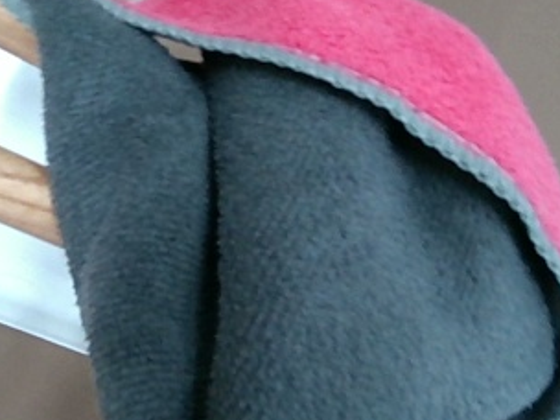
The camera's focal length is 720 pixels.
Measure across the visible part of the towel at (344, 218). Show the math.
True size ≈ 8.6 cm
Opposite edges: (76, 283), (556, 167)
Apparent size = √((556 - 76)² + (283 - 167)²) = 494 px
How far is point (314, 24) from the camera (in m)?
0.125
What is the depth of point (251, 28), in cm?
12.5
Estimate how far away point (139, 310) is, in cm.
11.0
